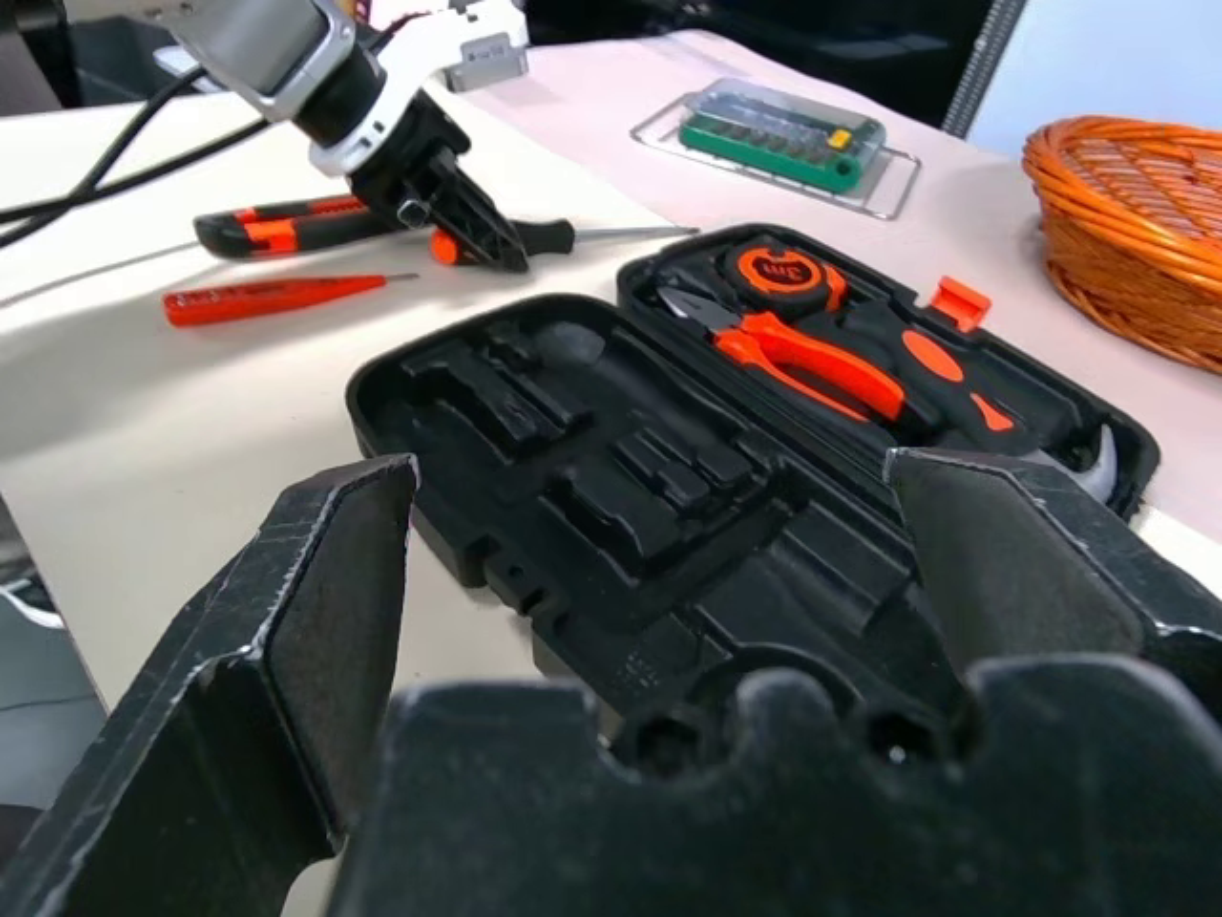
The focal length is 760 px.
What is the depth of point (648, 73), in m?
0.735
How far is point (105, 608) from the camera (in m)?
0.242
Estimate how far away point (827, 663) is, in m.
0.233
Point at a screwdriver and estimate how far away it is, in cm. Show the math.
Location: (264, 297)
Opposite edges: (165, 310), (383, 284)
Apparent size = √((383 − 165)² + (310 − 284)²) = 220 px
Actual size ≈ 10.2 cm
Distance from the camera = focal length × actual size / apparent size = 760 × 10.2 / 220 = 35.2 cm
